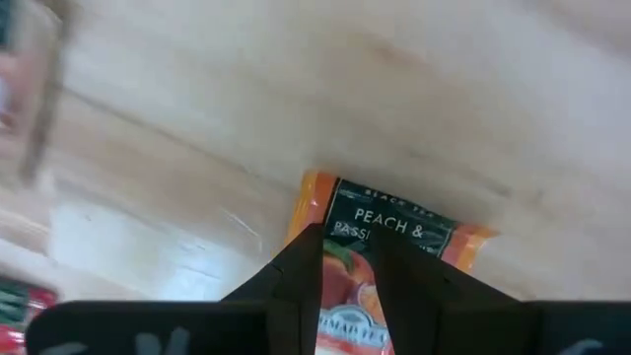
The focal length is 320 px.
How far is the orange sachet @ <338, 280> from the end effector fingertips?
17 mm
